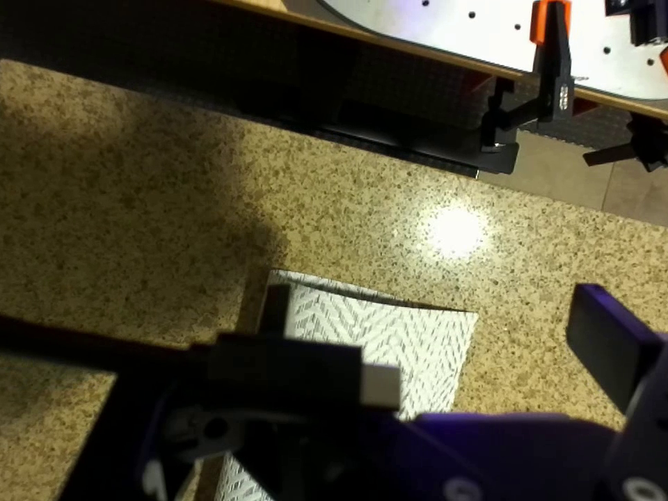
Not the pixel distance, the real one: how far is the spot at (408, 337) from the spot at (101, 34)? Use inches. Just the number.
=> 48.2
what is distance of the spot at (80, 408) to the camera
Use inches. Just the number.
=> 17.4
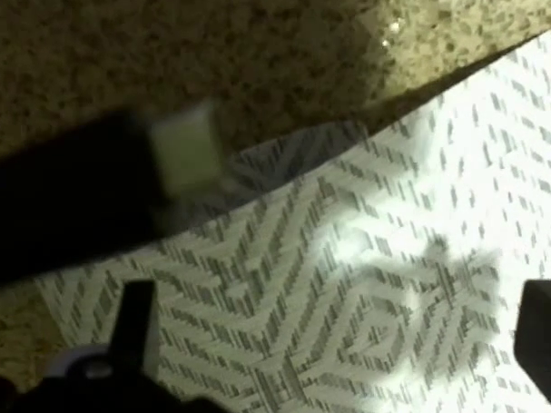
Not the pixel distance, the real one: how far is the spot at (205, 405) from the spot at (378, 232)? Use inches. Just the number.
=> 5.2
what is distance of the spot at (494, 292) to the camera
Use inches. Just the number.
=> 9.4
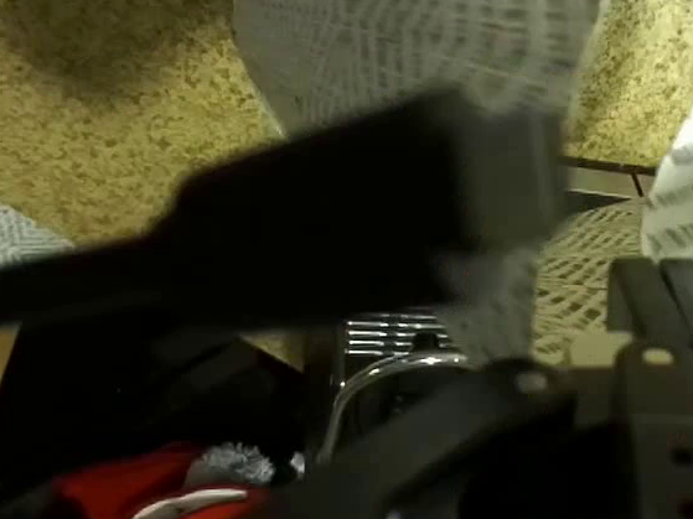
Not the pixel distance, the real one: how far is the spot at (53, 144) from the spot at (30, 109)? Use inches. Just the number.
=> 1.2
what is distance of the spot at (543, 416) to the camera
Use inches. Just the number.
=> 4.5
